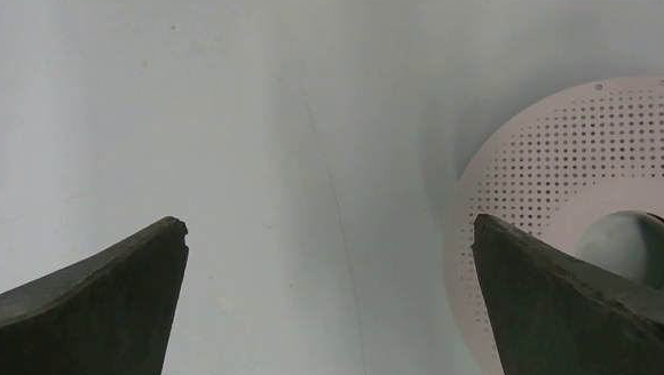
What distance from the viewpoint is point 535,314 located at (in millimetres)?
107

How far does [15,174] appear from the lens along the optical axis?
1.824ft

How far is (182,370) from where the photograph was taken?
440 mm

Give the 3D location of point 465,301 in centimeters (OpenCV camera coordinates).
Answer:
(7.6, 6.5, 28.5)

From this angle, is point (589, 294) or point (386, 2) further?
point (386, 2)

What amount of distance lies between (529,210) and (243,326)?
25.6 cm

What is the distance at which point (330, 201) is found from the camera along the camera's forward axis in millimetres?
397

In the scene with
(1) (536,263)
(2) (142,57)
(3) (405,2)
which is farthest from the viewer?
(2) (142,57)

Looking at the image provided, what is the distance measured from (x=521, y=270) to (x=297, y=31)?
1.161 ft

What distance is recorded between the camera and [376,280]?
0.376 metres

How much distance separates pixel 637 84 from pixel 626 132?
2.6cm

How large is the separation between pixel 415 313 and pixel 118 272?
0.290 meters

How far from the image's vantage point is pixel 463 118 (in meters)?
0.360

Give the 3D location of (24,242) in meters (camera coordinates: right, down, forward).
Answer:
(-0.338, 0.061, 0.538)

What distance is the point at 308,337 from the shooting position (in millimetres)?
394

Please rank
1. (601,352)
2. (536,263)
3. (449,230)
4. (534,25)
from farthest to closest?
(534,25) > (449,230) > (536,263) > (601,352)

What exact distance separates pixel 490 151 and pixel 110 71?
40.8 cm

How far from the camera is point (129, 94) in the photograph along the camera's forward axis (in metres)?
0.496

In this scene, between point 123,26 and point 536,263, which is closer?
point 536,263

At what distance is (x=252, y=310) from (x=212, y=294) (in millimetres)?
43

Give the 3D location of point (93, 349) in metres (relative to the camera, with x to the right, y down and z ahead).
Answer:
(-0.045, 0.030, 0.092)

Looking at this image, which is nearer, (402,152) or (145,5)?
(402,152)

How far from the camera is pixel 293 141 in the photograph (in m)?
0.415
